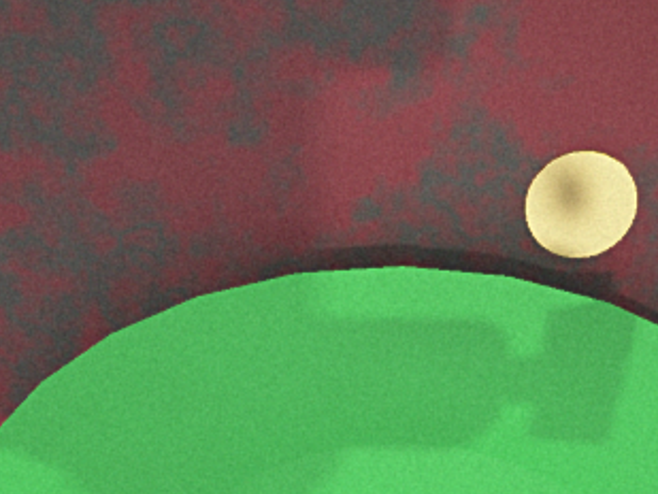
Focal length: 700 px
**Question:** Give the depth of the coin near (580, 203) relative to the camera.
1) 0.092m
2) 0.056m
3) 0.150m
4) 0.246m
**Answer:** 3

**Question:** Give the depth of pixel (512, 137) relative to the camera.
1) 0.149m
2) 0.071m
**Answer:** 1

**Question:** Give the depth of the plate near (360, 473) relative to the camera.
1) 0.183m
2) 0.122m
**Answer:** 1

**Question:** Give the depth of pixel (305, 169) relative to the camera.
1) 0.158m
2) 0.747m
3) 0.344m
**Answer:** 1

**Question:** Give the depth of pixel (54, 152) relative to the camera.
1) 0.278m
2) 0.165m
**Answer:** 2

